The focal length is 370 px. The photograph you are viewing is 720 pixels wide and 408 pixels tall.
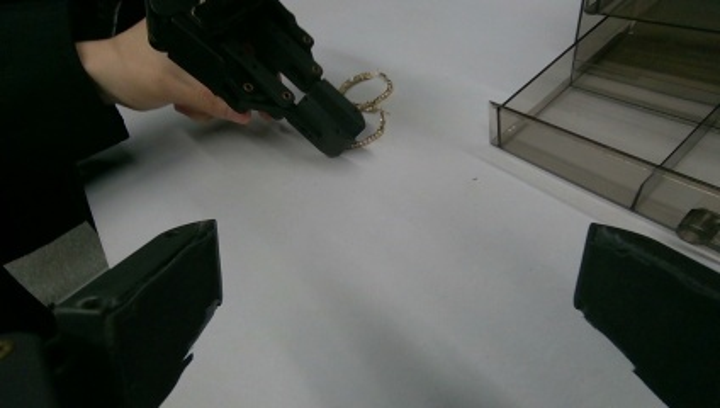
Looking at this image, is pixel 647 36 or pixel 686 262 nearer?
pixel 686 262

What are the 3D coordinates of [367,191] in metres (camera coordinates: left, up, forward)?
(-0.005, 0.007, 0.216)

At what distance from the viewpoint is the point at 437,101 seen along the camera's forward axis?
0.253 metres

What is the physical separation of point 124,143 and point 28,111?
0.327ft

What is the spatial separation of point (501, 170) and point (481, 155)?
1.7 cm

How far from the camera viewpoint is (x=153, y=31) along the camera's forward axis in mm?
197

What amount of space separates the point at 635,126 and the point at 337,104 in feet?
0.538

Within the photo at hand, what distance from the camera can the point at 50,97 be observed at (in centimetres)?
24.3

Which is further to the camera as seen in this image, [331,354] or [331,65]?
[331,65]

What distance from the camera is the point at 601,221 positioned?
164 mm

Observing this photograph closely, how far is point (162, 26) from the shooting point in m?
0.194

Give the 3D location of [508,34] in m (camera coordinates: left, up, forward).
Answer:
(-0.115, 0.130, 0.282)

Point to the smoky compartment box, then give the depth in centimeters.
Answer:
(612,109), 20.5 centimeters

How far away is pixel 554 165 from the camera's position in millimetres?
190

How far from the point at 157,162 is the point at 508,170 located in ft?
0.886

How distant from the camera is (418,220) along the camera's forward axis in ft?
0.634

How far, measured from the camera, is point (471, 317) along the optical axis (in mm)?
154

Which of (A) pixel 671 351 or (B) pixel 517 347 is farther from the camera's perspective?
(B) pixel 517 347
